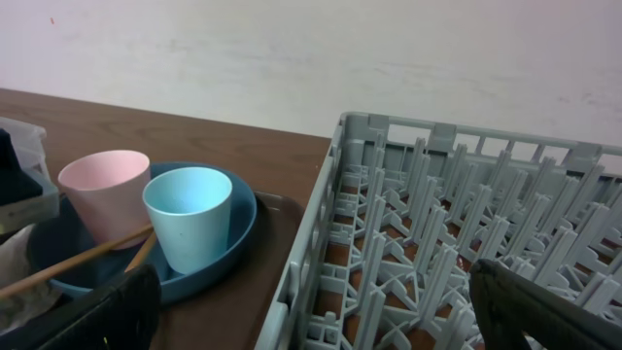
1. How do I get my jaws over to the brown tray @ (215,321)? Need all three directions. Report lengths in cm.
Left 8.0 cm; down 15.4 cm; forward 11.9 cm.
